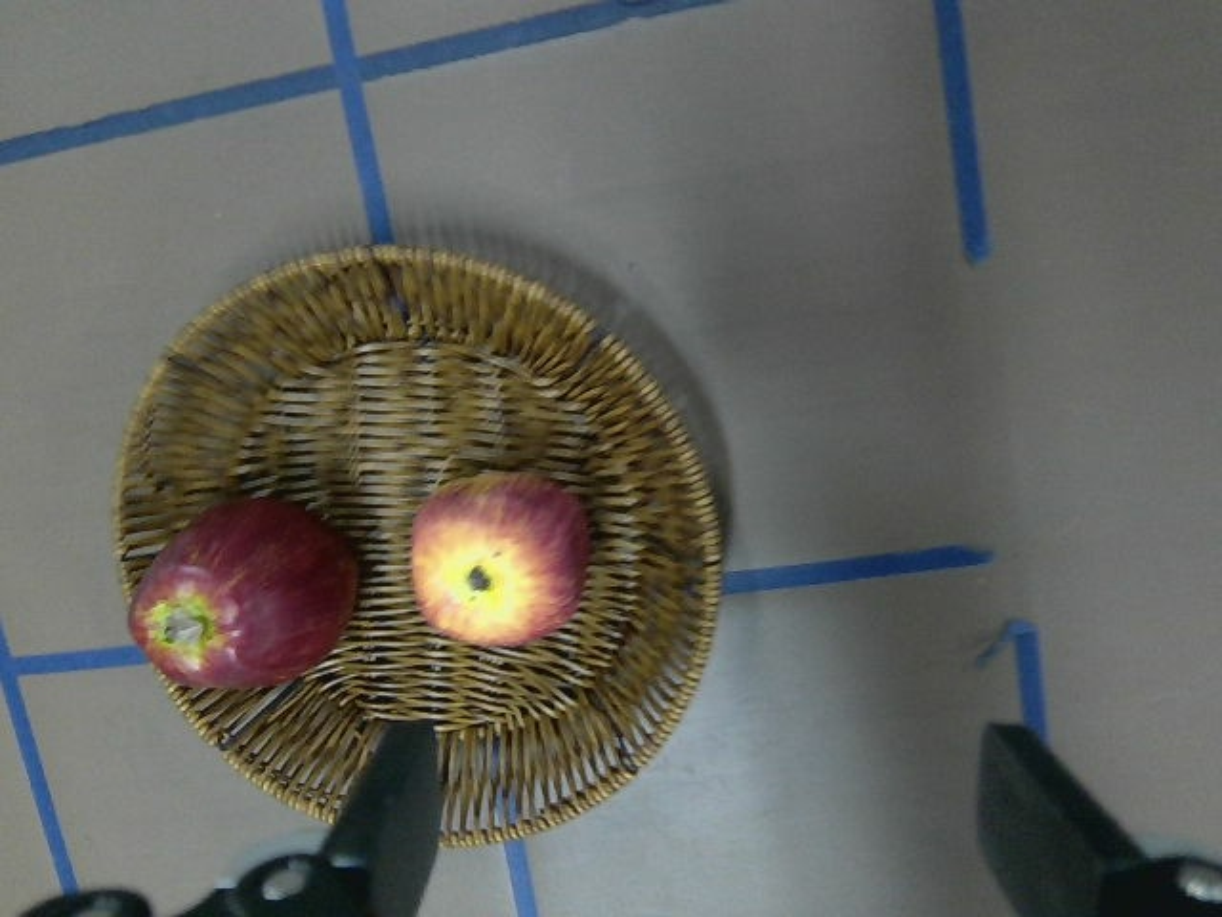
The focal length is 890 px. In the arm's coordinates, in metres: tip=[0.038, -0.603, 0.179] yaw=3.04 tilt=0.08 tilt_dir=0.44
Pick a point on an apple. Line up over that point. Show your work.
Apple: at (499, 535)
Going straight down, the gripper lands at: (701, 419)
Offset right in the image ≈ -0.072 m
Offset up in the image ≈ -0.028 m
Image right, in the arm's axes = (cos(yaw), sin(yaw)) = (cos(3.04), sin(3.04)) = (-0.995, 0.101)
Image up, in the arm's axes = (-sin(yaw), cos(yaw)) = (-0.101, -0.995)
Move = offset right * image right + offset up * image up = -0.072 * (-0.995, 0.101) + (-0.028) * (-0.101, -0.995) = (0.074, 0.021) m
New position = tip + move = (0.038, -0.603) + (0.074, 0.021) = (0.112, -0.582) m
Length of the move = sqrt(0.074^2 + 0.021^2) = 0.077 m
Already lined up (within 0.02 m)? 0.077 >= 0.02, so no
